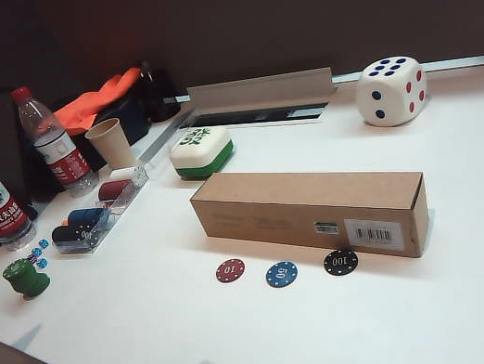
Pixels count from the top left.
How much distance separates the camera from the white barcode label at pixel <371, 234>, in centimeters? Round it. 46 cm
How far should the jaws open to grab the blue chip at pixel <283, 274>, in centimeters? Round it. 4 cm
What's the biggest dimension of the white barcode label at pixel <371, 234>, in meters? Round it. 0.06 m
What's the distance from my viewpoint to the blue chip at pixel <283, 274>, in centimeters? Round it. 50 cm
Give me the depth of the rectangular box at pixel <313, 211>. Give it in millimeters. 480 mm
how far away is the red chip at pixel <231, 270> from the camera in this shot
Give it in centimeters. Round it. 54 cm
